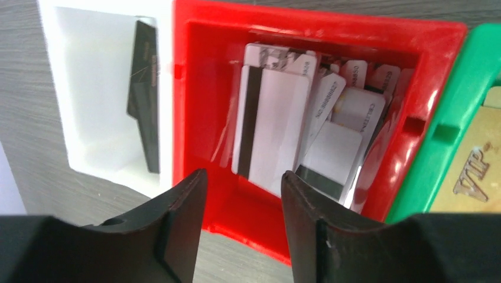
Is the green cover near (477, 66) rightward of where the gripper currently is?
yep
